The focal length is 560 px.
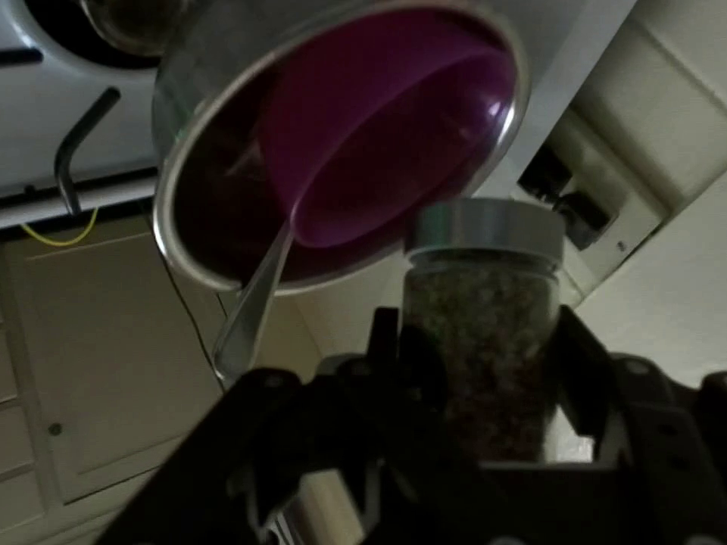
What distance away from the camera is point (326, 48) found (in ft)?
0.658

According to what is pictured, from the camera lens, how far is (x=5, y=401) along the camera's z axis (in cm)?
128.4

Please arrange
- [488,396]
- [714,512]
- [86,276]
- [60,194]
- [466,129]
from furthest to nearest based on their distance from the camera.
[86,276], [60,194], [466,129], [488,396], [714,512]

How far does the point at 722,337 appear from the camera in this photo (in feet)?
1.160

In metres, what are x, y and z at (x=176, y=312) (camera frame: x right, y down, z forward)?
(-0.513, 0.111, 1.528)

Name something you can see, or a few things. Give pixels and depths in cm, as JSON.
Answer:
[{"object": "purple bowl", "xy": [333, 121], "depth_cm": 19.4}]

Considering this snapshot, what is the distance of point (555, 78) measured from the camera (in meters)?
0.312

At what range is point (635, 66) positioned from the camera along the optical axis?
349 millimetres

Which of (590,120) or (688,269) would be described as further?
(590,120)

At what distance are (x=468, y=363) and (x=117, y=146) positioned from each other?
29.0 centimetres

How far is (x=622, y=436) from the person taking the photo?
9.8 centimetres

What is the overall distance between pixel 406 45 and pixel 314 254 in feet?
0.444

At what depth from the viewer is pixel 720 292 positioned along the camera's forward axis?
344 mm

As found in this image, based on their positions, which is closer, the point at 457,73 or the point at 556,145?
the point at 457,73

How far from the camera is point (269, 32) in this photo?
177mm

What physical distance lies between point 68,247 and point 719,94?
1612mm

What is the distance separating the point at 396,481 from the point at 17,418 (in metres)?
1.454

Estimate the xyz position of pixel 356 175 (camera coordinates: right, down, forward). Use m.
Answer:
(-0.004, -0.049, 0.279)
